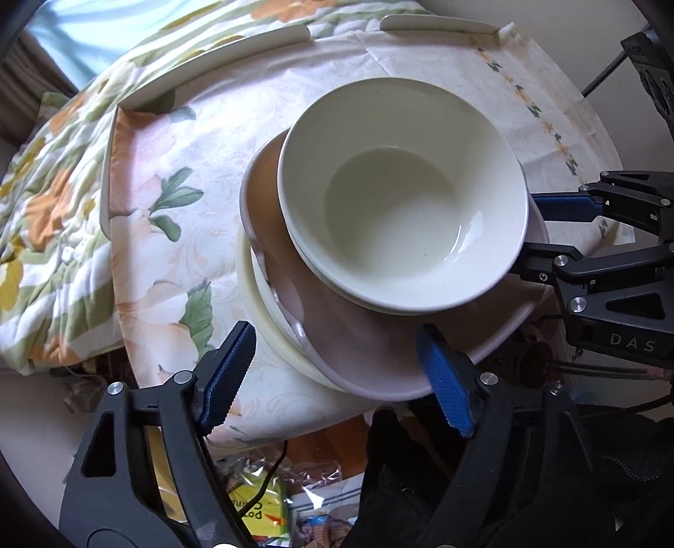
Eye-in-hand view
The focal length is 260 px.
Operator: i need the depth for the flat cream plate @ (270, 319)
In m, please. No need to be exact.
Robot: From the viewpoint of this photo, the flat cream plate @ (270, 319) is 0.16 m away.
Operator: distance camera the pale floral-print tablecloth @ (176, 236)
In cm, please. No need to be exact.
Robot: Measured from the camera, the pale floral-print tablecloth @ (176, 236) is 20 cm away.
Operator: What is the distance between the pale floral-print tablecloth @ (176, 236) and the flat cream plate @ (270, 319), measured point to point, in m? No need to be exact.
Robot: The vector from the pale floral-print tablecloth @ (176, 236) to the flat cream plate @ (270, 319) has a length of 0.13 m.
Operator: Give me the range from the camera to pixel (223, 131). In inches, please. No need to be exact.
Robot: Measured from the camera, pixel (223, 131) is 9 in away.
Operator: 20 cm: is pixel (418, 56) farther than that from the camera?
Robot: yes
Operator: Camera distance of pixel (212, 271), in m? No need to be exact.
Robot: Seen from the camera, pixel (212, 271) lies at a depth of 0.20 m.
